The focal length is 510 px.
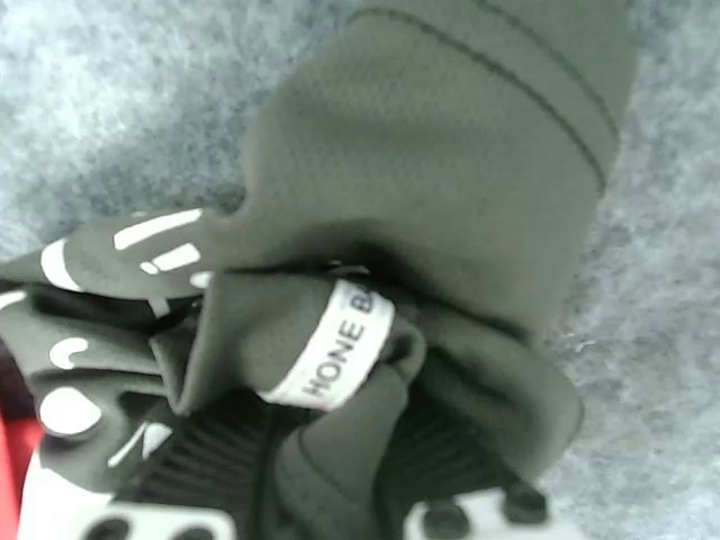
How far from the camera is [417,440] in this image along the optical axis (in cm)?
9.5

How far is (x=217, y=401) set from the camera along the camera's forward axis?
4.01 inches

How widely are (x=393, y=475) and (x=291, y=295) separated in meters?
0.036

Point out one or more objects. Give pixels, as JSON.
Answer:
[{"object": "dark olive shirt", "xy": [450, 170]}, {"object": "white neck label", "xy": [339, 343]}]

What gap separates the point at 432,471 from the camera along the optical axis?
88 millimetres

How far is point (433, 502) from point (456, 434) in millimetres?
19

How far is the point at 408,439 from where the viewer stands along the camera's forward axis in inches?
3.76

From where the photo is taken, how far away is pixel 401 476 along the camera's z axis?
8.7cm

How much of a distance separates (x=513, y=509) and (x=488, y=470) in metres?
0.010

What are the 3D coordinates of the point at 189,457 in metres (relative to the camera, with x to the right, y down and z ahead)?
(-0.028, 0.033, 0.089)

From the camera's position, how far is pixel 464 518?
0.076 meters

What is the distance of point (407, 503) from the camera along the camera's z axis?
81 millimetres

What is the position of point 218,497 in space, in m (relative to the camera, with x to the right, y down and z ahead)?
(-0.021, 0.037, 0.081)

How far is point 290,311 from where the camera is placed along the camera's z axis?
0.092 metres
